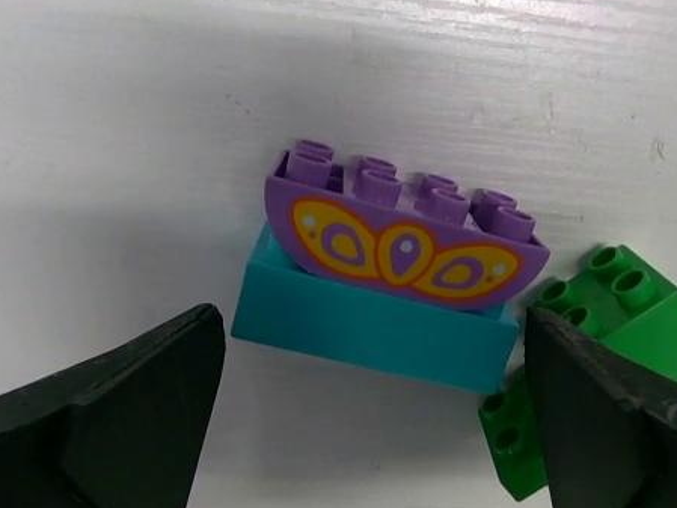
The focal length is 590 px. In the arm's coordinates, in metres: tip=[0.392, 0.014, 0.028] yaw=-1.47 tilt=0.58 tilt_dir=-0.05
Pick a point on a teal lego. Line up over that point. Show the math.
Teal lego: at (294, 309)
Spot straight below the gripper: (371, 321)
Gap right in the picture ≈ -0.017 m
Gap up in the picture ≈ 0.010 m
Picture right, in the arm's axes = (cos(yaw), sin(yaw)) = (cos(-1.47), sin(-1.47)) = (0.101, -0.995)
Picture up, in the arm's axes = (-sin(yaw), cos(yaw)) = (0.995, 0.101)
Move = gap right × picture right + gap up × picture up = -0.017 × (0.101, -0.995) + 0.010 × (0.995, 0.101) = (0.008, 0.018) m
Target = tip + move = (0.392, 0.014) + (0.008, 0.018) = (0.400, 0.032) m
Length of the move = √(0.008² + 0.018²) = 0.01970 m
Lined up to begin with (within 0.02 m)? 0.01970 < 0.02, so yes
